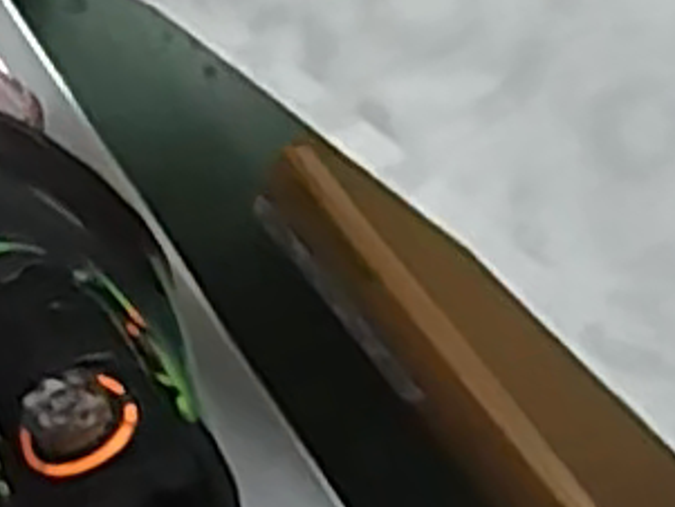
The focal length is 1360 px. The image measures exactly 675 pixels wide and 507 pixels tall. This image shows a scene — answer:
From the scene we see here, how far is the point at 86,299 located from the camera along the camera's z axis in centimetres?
48.9

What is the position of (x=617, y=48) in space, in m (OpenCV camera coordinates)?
(0.096, -0.071, 0.481)

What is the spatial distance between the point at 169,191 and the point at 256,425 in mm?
162

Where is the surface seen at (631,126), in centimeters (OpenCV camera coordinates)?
(10.1, -4.4, 48.2)

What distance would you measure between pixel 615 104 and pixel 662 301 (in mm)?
70

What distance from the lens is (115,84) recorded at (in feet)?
2.138

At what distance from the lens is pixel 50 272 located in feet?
1.628

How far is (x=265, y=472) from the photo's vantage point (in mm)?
565

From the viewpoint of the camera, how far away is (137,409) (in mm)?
444

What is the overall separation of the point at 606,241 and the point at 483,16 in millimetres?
89

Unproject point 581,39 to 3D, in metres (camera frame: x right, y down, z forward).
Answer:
(0.084, -0.074, 0.480)

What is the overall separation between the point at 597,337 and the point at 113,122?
316mm

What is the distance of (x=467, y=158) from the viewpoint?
47.6 cm

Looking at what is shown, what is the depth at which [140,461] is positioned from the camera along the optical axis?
1.393 feet

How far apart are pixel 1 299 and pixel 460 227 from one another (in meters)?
0.173

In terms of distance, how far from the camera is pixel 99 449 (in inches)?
16.96

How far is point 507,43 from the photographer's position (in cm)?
48.1

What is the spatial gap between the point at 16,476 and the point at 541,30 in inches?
9.29
